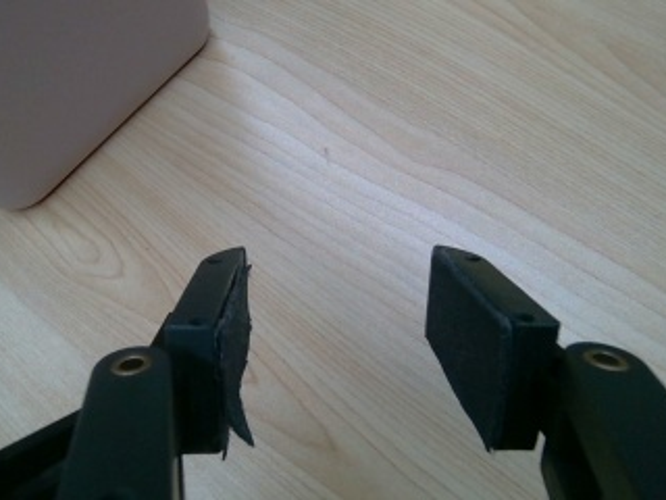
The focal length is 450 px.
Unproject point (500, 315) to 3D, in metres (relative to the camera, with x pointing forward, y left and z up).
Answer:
(0.075, -0.027, -0.011)

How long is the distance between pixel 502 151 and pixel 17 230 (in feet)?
0.753

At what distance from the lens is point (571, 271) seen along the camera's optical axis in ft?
0.645

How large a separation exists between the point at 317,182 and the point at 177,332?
0.147 m

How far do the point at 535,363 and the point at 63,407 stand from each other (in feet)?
0.590

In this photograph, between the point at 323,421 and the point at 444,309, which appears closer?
the point at 444,309

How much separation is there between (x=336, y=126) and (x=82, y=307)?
14.2cm

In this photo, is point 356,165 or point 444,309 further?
point 356,165

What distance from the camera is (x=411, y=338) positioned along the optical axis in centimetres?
18.6

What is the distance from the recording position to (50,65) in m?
0.168

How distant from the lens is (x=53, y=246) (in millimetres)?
198

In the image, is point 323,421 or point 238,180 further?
point 238,180

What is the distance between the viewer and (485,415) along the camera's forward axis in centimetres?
8.0

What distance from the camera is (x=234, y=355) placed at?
81 millimetres

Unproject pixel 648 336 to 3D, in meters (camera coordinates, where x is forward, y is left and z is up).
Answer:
(0.188, -0.125, -0.034)

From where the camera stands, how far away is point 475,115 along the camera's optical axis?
0.729 feet

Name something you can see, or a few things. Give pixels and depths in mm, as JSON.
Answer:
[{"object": "box", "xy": [17, 84], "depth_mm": 160}]

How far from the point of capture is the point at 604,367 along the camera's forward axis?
2.69 inches
